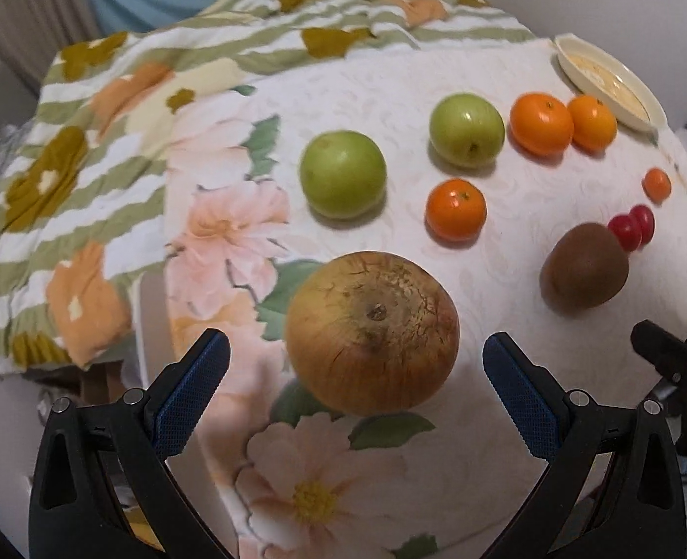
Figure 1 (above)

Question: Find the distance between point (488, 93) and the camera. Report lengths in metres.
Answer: Roughly 0.229 metres.

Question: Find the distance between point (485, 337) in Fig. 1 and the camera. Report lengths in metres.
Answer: Roughly 0.157 metres.

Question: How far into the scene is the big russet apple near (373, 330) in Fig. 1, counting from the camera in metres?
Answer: Roughly 0.104 metres.

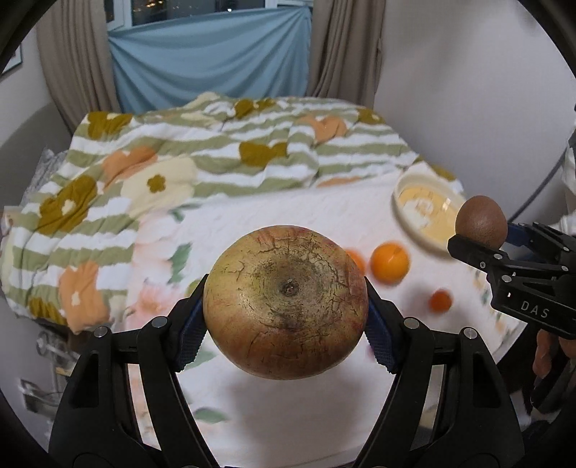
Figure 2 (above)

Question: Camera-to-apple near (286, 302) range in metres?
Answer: Roughly 0.070 metres.

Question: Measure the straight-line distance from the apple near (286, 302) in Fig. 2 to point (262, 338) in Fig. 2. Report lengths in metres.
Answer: Roughly 0.014 metres.

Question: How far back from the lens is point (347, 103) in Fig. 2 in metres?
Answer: Roughly 1.185 metres.

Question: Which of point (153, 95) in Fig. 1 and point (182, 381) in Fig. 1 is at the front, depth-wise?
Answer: Point (182, 381) in Fig. 1.

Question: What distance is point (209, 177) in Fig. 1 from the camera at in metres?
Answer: Roughly 0.206 metres.

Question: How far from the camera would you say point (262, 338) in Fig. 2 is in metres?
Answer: Roughly 0.064 metres.

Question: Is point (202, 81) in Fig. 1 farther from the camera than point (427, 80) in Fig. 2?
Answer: Nope.

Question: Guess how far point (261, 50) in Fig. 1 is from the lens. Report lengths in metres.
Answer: Roughly 0.527 metres.

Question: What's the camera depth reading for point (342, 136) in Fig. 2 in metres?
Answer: Roughly 0.910 metres.

